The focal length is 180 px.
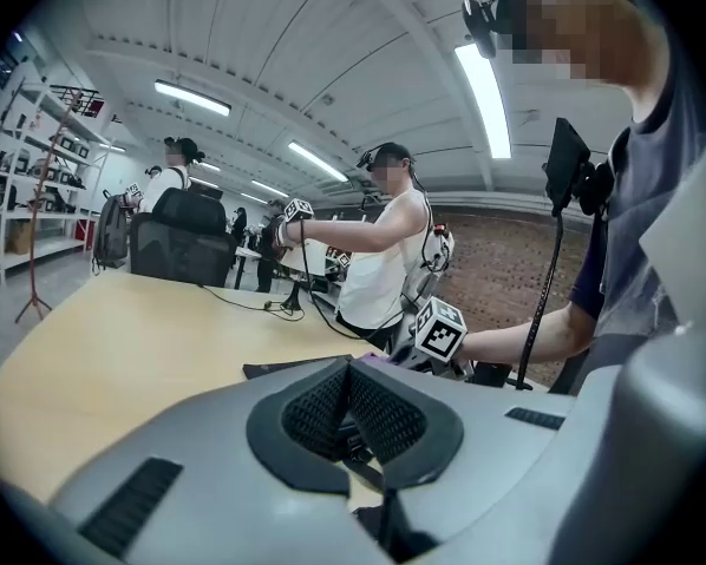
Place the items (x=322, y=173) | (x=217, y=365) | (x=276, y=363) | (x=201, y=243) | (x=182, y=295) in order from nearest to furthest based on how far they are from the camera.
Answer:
(x=217, y=365)
(x=276, y=363)
(x=182, y=295)
(x=201, y=243)
(x=322, y=173)

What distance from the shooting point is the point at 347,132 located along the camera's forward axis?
218.2 centimetres

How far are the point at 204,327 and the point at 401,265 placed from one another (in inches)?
28.64

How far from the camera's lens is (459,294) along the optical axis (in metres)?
2.57

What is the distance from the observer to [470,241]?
252.9 centimetres

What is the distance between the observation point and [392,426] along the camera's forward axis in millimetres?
71

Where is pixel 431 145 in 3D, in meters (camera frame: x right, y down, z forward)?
(1.102, -1.877, 1.976)

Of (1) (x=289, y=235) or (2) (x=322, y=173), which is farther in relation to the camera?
(2) (x=322, y=173)

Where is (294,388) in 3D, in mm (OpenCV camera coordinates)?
(-27, 50, 74)

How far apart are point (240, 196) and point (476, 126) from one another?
5855mm

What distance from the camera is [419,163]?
8.057 feet

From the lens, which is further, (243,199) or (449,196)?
(243,199)

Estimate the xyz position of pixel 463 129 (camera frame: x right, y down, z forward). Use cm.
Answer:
(130.0, -175.6, 147.3)

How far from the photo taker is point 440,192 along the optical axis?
2616 millimetres

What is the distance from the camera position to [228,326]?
47.2 cm

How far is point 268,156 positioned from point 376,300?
172.08 inches

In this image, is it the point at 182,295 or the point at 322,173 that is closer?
the point at 182,295

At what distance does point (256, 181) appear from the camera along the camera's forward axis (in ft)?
14.08

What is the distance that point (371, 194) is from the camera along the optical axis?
3.66 m

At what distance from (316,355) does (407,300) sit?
0.44 metres

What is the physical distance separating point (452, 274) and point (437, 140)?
1.98m

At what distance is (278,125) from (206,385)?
11.684 feet

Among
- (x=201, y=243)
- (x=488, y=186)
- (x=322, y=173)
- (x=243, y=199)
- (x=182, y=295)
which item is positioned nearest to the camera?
(x=182, y=295)
